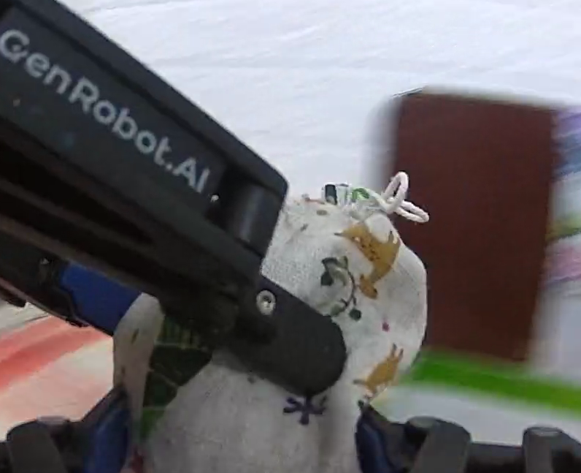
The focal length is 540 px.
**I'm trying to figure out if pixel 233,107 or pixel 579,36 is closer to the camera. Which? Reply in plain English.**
Of pixel 233,107 and pixel 579,36, the camera is closer to pixel 579,36.

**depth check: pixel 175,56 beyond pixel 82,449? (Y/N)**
Y.

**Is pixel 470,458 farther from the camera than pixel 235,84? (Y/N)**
N.

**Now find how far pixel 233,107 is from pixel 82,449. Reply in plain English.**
Measured in 3D, the distance from pixel 82,449 to pixel 233,107 is 484 millimeters.

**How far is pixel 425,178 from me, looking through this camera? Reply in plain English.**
The distance between the lens and pixel 425,178 is 474 millimeters.

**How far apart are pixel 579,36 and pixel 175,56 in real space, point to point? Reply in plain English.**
The real-world distance between pixel 579,36 and pixel 175,56 is approximately 409 millimeters.

